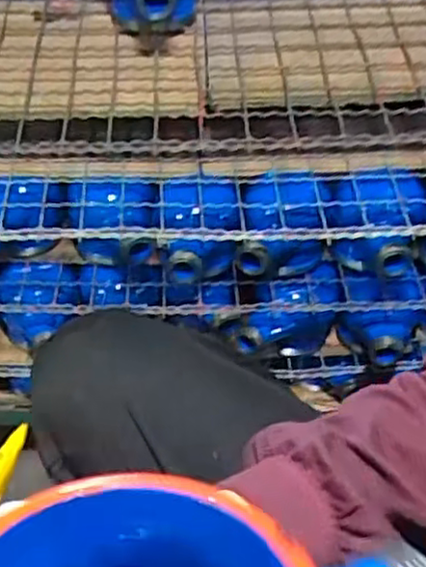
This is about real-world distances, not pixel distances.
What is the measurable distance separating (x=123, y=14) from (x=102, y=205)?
0.569 feet

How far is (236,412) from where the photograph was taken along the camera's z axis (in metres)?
0.458

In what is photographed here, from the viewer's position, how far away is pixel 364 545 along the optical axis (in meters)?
0.324

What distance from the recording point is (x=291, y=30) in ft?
2.310

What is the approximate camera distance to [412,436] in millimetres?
349

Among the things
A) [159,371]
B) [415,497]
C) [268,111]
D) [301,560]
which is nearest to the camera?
[301,560]

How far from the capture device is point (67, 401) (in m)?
0.433

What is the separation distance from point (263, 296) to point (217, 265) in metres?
0.058

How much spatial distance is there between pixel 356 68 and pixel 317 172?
3.73 inches

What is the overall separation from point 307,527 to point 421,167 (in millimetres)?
465

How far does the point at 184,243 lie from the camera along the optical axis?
62.1 centimetres

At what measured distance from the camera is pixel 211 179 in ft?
2.251

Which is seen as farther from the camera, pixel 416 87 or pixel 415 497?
pixel 416 87

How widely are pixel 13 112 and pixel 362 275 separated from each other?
0.368 metres

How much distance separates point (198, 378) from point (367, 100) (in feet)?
1.000

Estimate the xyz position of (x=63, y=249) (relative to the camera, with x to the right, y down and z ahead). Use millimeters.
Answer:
(-156, -33, 725)

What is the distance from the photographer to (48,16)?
2.332ft

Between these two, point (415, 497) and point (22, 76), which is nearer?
point (415, 497)

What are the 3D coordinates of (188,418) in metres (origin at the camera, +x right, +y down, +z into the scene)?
(-0.016, 0.090, 0.451)

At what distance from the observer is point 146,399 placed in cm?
44.4

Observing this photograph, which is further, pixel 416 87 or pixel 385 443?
pixel 416 87

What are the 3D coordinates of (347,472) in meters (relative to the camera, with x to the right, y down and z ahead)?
(0.064, 0.090, 0.328)

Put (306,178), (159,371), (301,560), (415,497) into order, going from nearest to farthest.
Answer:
(301,560) < (415,497) < (159,371) < (306,178)
